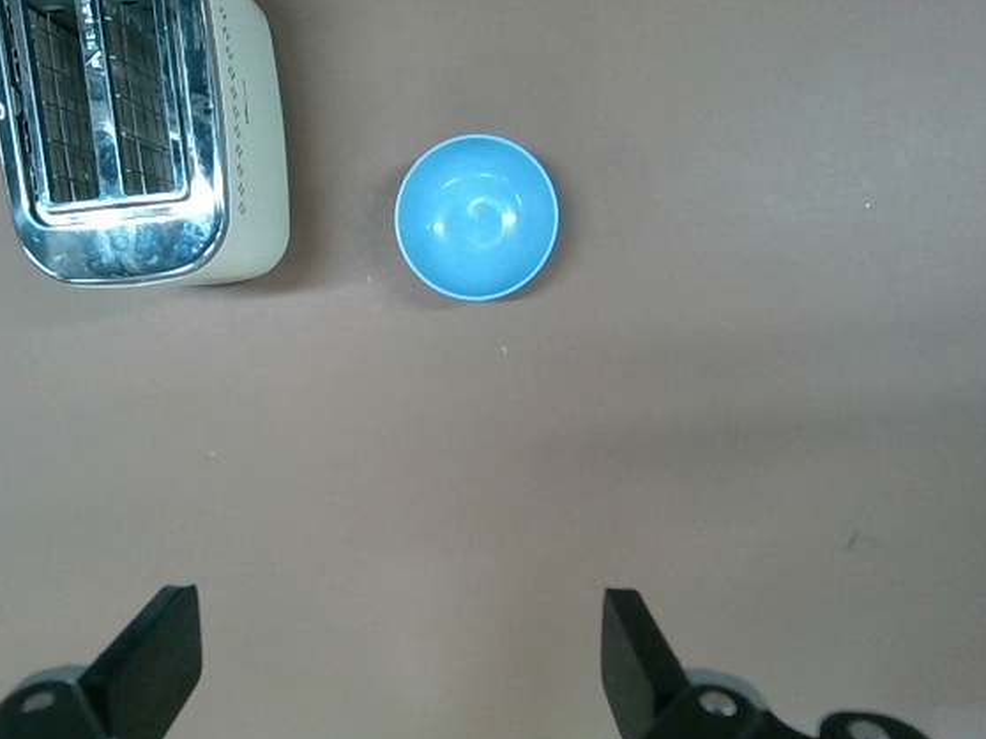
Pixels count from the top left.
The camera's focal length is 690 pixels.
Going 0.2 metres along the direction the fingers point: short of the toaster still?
Yes
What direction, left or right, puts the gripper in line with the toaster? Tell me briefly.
Left, I think.
